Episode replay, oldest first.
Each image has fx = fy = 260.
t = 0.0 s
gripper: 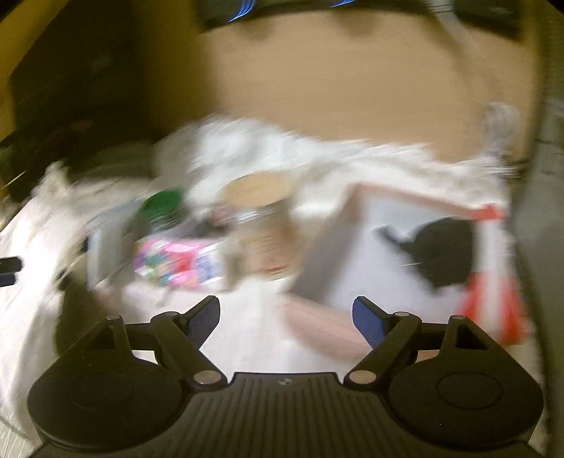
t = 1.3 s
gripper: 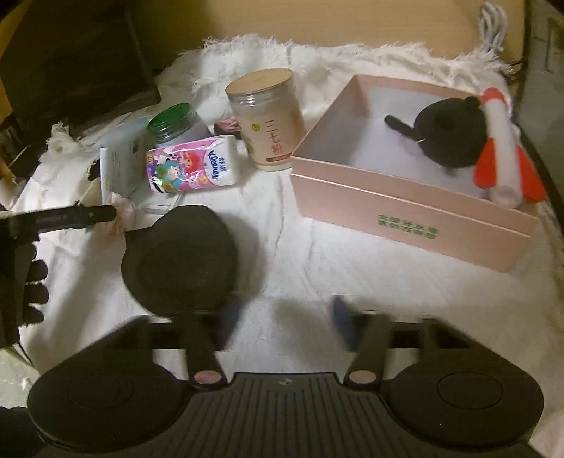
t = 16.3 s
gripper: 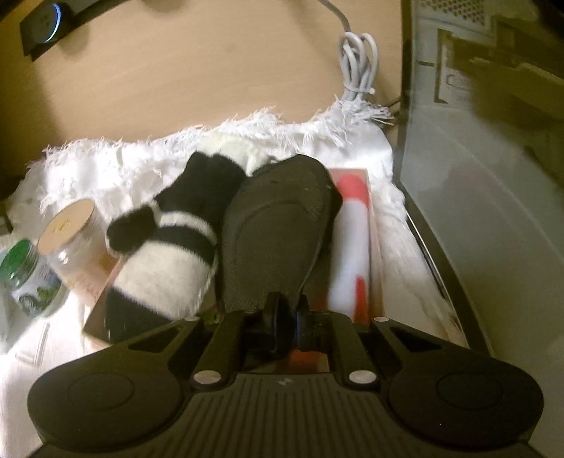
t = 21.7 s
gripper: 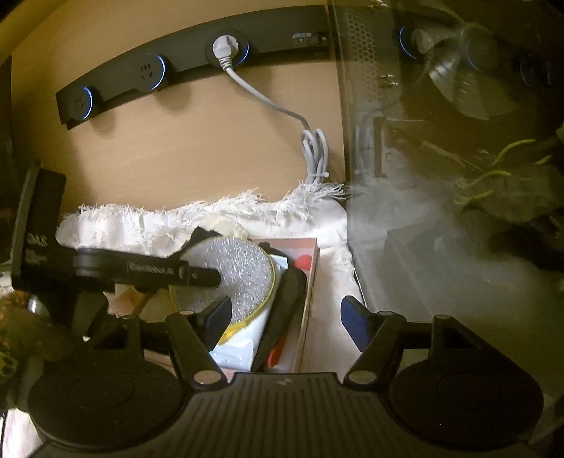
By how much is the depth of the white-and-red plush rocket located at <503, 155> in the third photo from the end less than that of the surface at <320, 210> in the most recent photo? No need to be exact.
0.23 metres
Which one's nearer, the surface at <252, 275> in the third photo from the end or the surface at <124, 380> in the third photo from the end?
The surface at <124, 380> in the third photo from the end
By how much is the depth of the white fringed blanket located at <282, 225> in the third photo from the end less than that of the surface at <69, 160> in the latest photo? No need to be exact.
0.13 metres
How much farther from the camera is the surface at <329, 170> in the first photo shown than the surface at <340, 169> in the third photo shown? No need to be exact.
0.13 metres
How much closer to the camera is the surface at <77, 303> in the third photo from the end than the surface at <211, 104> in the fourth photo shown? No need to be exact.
0.11 metres
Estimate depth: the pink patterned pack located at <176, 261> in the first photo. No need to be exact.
0.27 metres
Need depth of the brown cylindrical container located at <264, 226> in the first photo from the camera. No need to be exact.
0.24 metres
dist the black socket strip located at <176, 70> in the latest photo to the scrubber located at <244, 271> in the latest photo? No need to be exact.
0.31 metres
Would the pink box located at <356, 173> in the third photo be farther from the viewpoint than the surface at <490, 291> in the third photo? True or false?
True
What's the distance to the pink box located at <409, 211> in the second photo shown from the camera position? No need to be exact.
0.18 metres
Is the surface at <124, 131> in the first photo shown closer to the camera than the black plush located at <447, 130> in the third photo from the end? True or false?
False
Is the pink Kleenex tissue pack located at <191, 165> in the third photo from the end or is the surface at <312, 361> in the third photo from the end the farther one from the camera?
The pink Kleenex tissue pack located at <191, 165> in the third photo from the end
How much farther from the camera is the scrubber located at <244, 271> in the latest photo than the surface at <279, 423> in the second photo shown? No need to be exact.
0.21 metres
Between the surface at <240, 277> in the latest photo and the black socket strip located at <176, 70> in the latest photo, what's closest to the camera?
The surface at <240, 277> in the latest photo
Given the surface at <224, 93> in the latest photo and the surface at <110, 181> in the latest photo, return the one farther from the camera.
The surface at <110, 181> in the latest photo
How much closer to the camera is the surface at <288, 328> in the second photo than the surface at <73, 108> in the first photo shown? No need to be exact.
0.13 metres
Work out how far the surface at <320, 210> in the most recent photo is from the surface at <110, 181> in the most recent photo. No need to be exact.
0.38 metres
